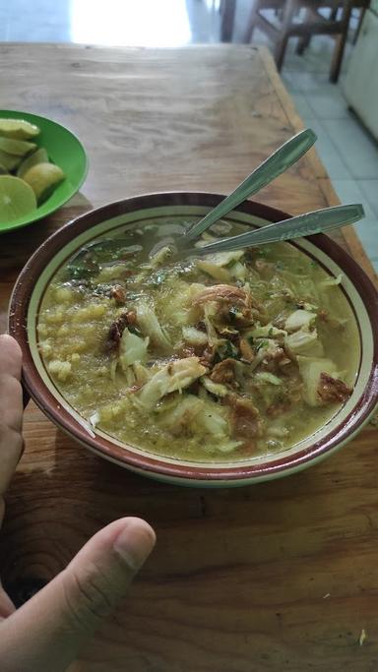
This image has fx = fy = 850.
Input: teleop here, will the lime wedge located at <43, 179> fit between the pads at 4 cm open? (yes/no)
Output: Yes
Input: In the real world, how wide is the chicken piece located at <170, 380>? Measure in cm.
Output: 1.4
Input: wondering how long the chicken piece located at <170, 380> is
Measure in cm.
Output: 3.6
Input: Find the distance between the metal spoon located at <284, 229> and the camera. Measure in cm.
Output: 49.5
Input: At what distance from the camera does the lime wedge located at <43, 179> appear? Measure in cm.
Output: 56.0
